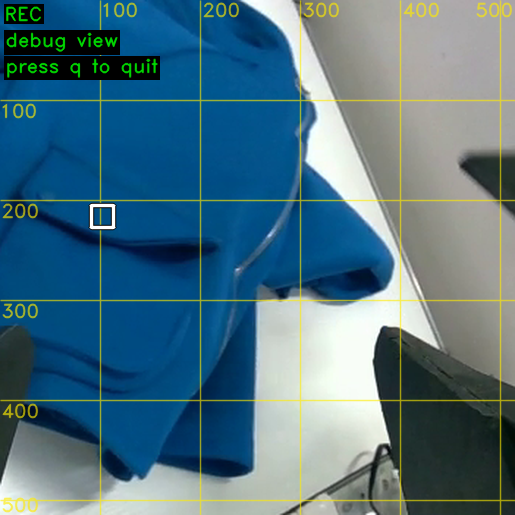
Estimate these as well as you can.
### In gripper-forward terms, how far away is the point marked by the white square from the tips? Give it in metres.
About 0.260 m, forward only.

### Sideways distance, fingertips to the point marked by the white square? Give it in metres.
0.095 m to the left, more or less.

